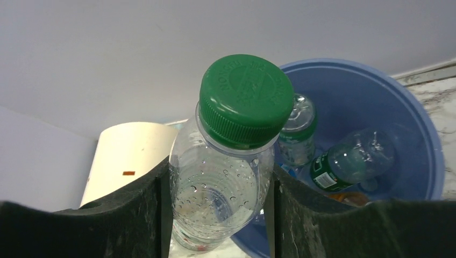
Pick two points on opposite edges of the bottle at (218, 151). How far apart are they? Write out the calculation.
Real size: about 5.1 cm
Opposite edges: (175, 139), (273, 168)
Apparent size = sqrt((273 - 175)^2 + (168 - 139)^2) = 102 px
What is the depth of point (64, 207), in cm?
81.1
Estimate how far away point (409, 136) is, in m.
0.24
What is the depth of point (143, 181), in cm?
9.9
